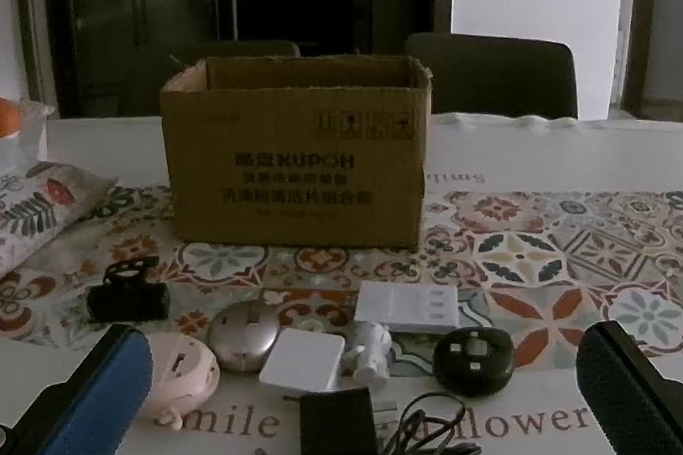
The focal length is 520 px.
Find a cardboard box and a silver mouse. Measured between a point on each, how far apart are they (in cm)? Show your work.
Cardboard box: pixel (281, 148), depth ~ 43.0 cm
Silver mouse: pixel (244, 329), depth ~ 32.6 cm
Offset in the image plane ~ 12.5 cm
Depth offset = 43.0 - 32.6 = 10.4 cm
Straight-line distance = sqrt(offset in the image plane**2 + depth offset**2) = sqrt(12.5**2 + 10.4**2) = 16.3 cm
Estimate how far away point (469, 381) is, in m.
0.296
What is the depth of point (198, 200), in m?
0.456
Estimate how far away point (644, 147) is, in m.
0.728
